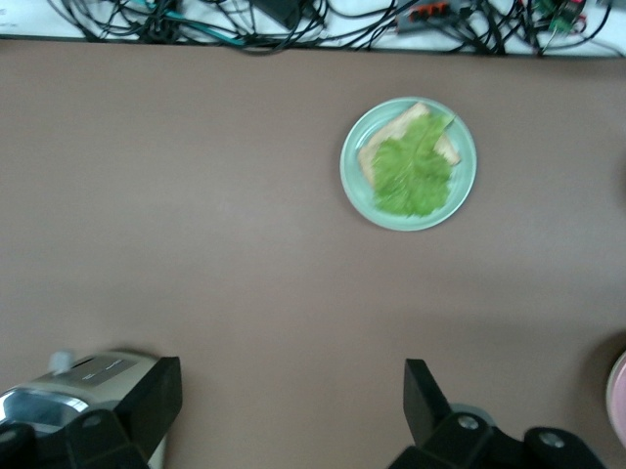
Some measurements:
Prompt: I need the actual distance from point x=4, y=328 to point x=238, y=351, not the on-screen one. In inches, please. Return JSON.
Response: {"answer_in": 16.3}

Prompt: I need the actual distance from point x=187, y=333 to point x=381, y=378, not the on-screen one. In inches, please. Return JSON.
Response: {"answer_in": 12.6}

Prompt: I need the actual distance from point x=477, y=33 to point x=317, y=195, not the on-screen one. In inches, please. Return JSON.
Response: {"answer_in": 13.6}

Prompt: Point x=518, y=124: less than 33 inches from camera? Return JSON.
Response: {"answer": true}

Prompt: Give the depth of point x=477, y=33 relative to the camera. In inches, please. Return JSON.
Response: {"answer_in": 22.5}

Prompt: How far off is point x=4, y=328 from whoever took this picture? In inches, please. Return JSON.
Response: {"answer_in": 25.5}

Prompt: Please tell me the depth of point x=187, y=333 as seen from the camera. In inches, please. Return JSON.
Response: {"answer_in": 24.3}

